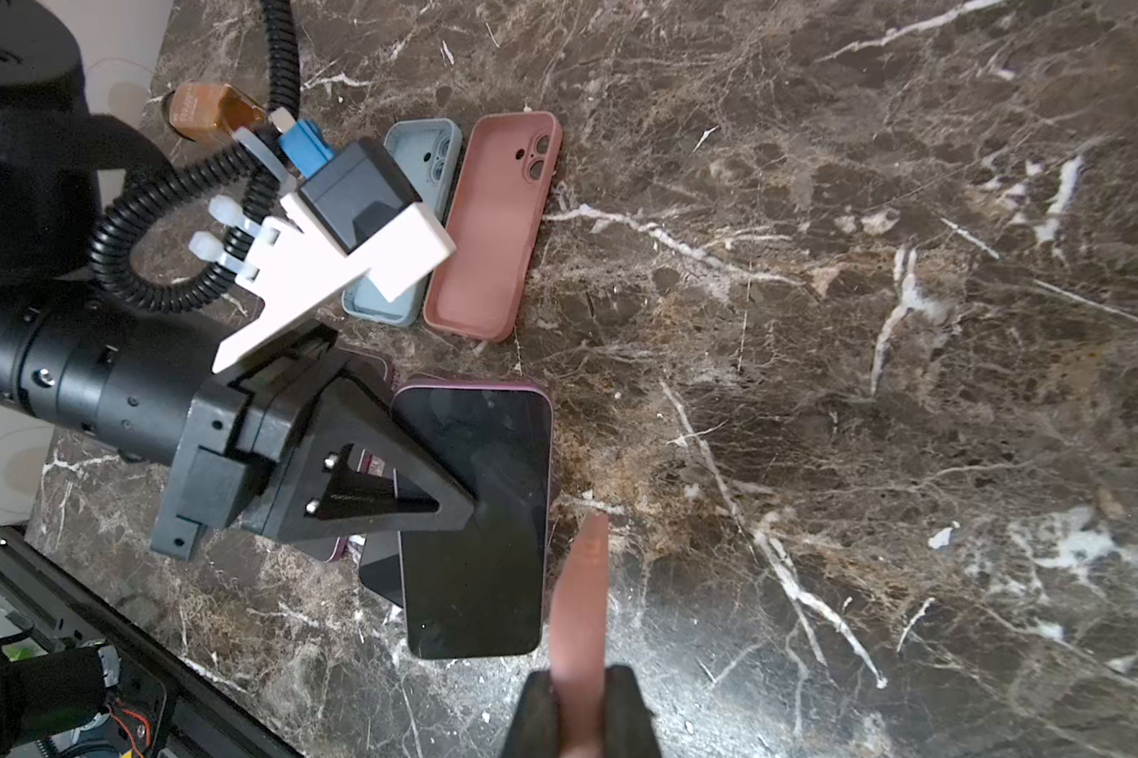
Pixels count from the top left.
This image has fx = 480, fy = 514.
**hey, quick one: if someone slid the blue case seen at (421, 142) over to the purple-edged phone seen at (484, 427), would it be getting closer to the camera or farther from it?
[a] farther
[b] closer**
b

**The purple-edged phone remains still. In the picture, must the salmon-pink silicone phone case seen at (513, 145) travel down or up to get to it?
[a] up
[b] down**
b

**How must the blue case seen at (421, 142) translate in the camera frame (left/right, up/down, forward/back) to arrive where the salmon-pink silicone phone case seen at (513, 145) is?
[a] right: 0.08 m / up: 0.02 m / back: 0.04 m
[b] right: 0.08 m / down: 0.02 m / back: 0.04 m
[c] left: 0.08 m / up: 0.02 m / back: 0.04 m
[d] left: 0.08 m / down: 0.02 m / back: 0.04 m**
b

